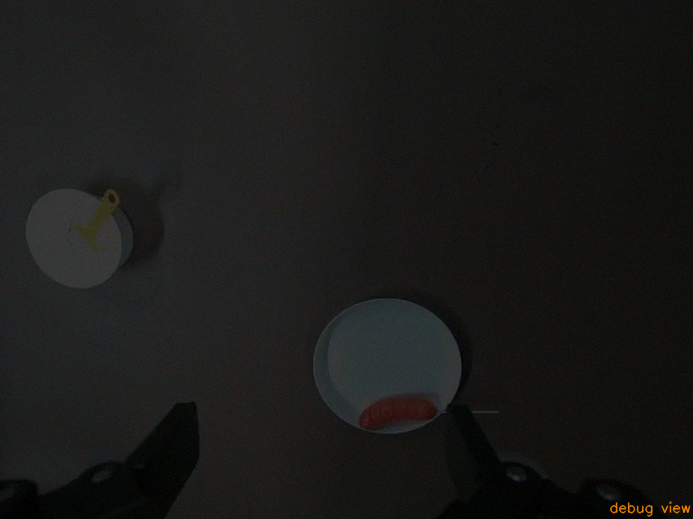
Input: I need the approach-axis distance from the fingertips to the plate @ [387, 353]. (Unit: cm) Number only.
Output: 36.6
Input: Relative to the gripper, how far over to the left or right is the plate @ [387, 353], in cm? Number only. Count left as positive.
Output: -5.7
